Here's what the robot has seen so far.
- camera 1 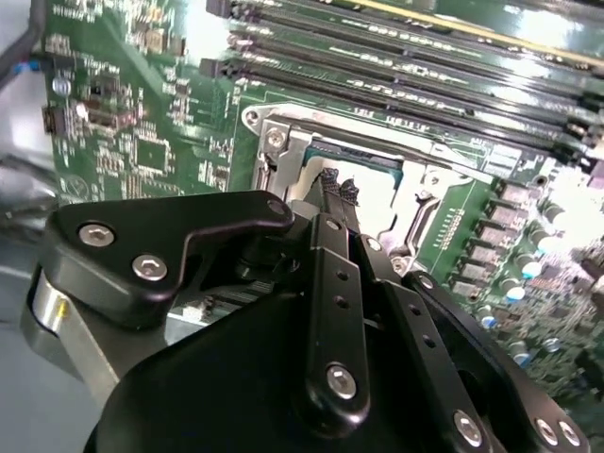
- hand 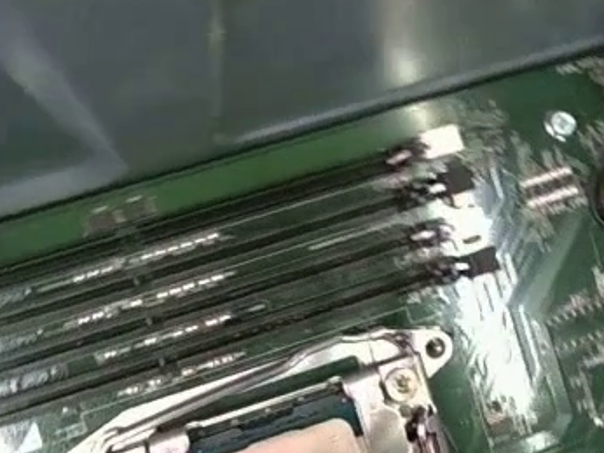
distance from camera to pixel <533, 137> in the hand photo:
7.4 in
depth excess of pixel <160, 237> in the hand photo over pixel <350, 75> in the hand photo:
1.1 in
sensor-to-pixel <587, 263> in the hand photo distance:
7.4 in
